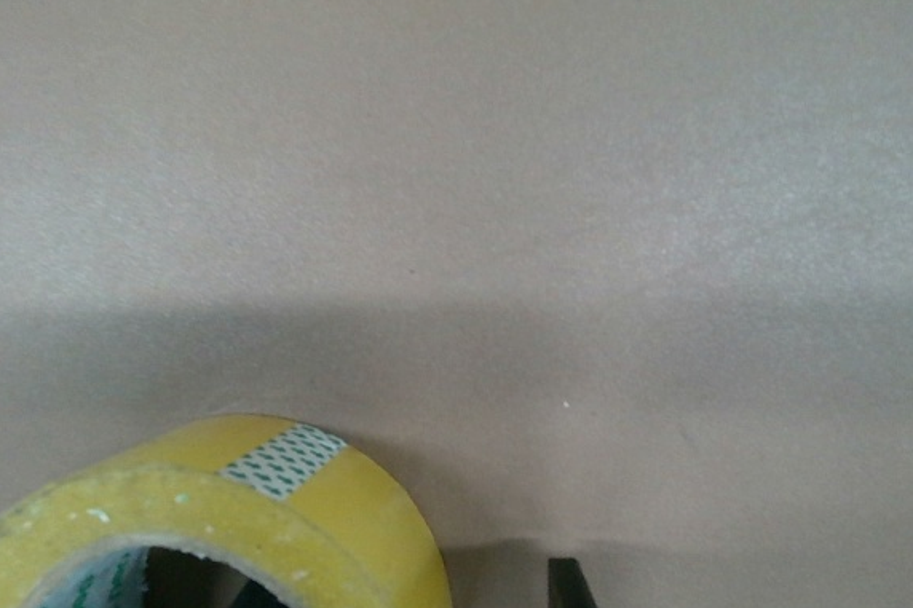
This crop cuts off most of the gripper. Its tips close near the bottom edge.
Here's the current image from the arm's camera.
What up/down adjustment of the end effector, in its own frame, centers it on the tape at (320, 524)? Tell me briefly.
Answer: Around 3 centimetres up, I think.
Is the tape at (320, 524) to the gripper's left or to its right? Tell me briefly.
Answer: Going by the photo, left.
